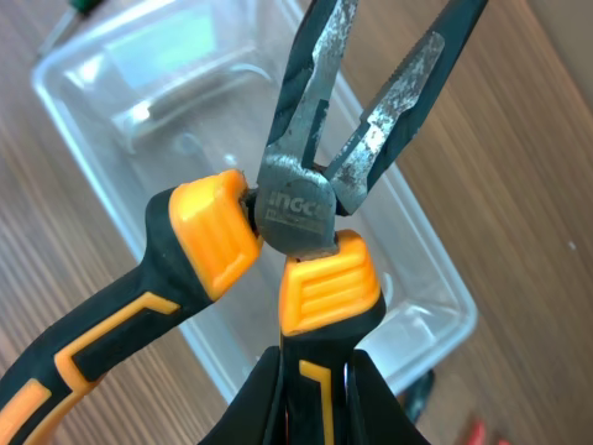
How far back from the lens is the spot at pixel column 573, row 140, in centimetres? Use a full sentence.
The spot at pixel column 573, row 140 is at a depth of 42.1 centimetres.
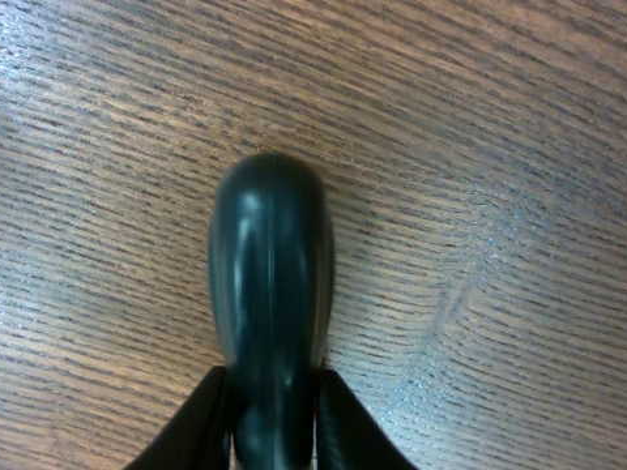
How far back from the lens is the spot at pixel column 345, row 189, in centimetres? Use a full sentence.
The spot at pixel column 345, row 189 is at a depth of 8.7 centimetres.
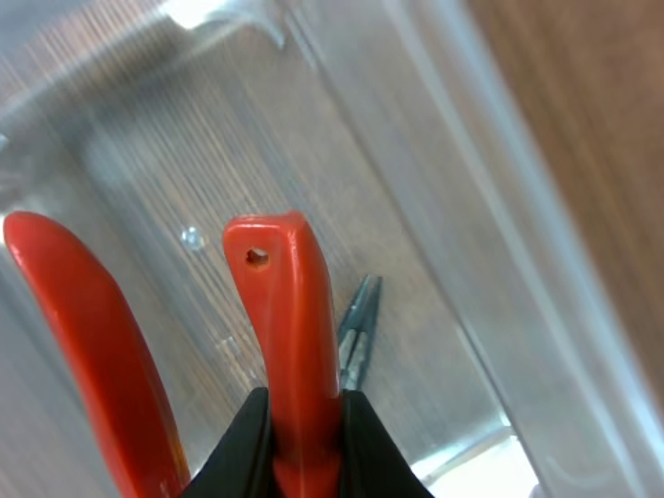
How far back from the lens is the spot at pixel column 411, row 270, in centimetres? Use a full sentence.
The spot at pixel column 411, row 270 is at a depth of 19.4 centimetres.
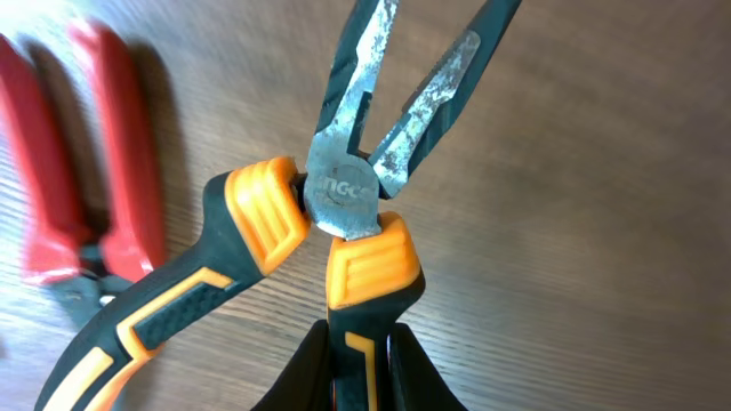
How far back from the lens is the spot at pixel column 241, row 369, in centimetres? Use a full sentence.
The spot at pixel column 241, row 369 is at a depth of 17.2 centimetres.
